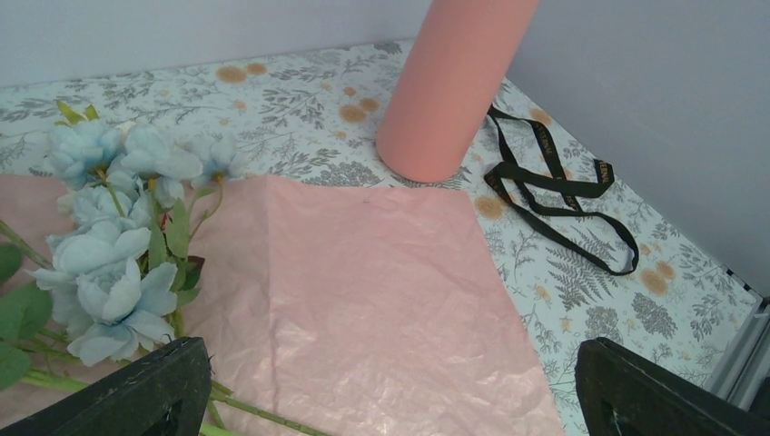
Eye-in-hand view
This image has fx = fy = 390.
left or right to line up w/ the salmon-pink vase at pixel 471,31?
(a) left (b) right
Answer: b
What direction, left or right, puts the gripper in line with the fuzzy green stem at pixel 6,231?
(a) left (b) right
Answer: a
Report the distance the salmon-pink vase at pixel 471,31 lies ahead of the fingertips along the gripper's heading.
(a) 34.2 cm (b) 21.1 cm
Answer: a
Along the tool's pointing axis, how far past the tip is the fuzzy green stem at pixel 6,231?
(a) 20.8 cm (b) 87.3 cm (c) 42.6 cm (d) 178.6 cm
Answer: a
